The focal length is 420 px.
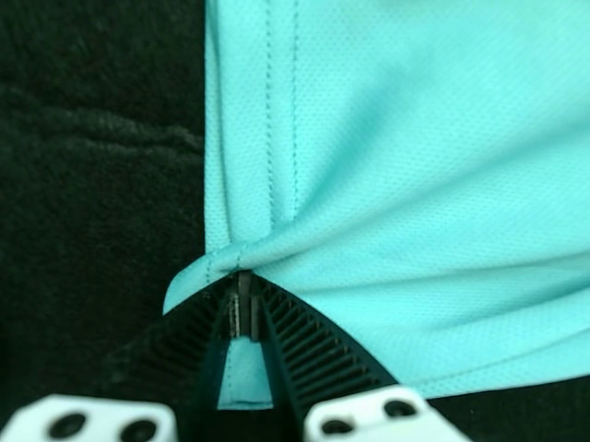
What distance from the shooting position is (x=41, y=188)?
0.136 meters

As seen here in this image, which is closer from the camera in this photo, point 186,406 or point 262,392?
point 186,406

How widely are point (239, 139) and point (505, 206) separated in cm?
8.5

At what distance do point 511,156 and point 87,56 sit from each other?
0.428ft

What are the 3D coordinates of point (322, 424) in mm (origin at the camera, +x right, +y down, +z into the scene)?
(7, 37, 74)

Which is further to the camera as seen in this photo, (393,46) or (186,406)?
(393,46)

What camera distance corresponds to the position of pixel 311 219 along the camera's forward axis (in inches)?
4.83

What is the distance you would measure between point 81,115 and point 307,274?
86 millimetres

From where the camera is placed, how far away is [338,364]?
90mm

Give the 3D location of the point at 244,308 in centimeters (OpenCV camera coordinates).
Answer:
(-1.2, 2.8, 12.6)

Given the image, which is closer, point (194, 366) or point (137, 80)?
point (194, 366)

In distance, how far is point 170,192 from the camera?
0.454 ft

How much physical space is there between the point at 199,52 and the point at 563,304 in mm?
147

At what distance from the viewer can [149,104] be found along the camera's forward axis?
0.429ft

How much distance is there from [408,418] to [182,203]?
0.094m

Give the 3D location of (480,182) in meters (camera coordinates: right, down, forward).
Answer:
(0.061, -0.010, 0.130)

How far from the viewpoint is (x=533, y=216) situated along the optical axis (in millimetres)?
132

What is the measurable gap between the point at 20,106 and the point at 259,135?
7.6 cm

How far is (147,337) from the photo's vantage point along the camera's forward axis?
9.4 centimetres

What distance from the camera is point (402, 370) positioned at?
0.141 metres

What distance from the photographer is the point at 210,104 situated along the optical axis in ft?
0.401
